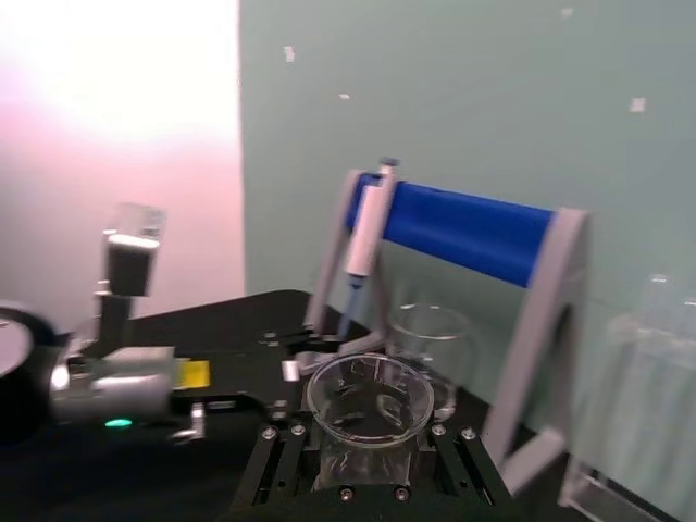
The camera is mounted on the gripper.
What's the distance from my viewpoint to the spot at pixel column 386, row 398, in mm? around 164mm
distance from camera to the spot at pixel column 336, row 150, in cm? around 71.6cm
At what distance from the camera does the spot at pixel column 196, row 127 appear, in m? around 0.933m
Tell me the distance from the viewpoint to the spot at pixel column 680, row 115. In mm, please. around 342mm
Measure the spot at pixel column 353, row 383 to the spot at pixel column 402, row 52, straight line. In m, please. around 0.524m
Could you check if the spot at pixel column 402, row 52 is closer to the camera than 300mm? nope
